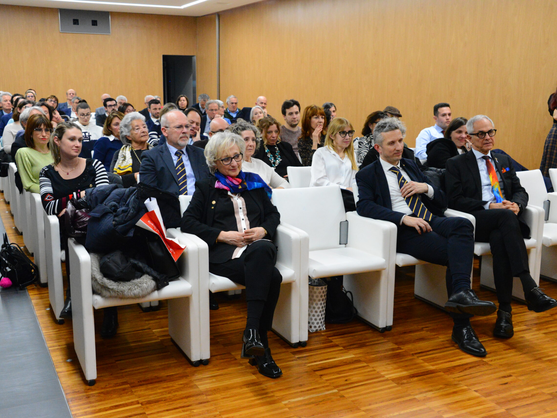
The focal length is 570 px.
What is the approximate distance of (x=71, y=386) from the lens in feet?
9.46

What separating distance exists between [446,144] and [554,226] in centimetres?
105

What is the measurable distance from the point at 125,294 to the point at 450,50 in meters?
6.53

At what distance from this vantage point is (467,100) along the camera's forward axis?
7.72 m

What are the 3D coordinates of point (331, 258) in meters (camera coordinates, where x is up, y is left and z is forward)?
(-0.31, -0.34, 3.58)

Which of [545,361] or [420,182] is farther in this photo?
[420,182]

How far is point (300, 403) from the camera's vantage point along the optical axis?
274 centimetres

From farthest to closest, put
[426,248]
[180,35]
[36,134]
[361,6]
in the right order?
[180,35] > [361,6] > [36,134] > [426,248]

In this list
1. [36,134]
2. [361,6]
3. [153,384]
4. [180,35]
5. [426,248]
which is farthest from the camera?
[180,35]

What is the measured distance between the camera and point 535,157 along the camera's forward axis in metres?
6.95

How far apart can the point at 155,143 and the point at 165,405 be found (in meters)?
3.12

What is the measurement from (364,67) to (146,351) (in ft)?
24.4

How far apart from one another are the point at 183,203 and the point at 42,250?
58.5 inches

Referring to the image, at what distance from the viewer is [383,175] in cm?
383

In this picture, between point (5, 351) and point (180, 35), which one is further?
point (180, 35)

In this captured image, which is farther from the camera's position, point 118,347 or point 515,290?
point 515,290

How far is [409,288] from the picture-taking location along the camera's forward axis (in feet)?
14.8

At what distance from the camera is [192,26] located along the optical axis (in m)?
15.8

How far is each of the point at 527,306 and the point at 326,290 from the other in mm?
1346

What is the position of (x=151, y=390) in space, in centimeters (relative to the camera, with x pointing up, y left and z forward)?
(-92, 64, 286)

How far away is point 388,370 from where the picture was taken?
3.10 m

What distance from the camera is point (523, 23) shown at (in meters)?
6.86

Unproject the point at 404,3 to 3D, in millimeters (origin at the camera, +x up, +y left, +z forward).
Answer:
(3138, -1927, 8634)
